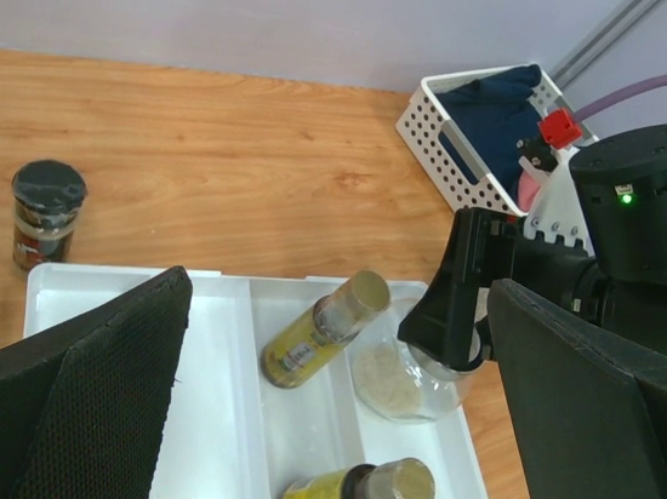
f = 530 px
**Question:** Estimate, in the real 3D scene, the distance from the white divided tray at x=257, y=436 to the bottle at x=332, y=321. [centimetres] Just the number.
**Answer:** 11.9

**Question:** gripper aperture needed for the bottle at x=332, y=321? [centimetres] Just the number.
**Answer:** 3.6

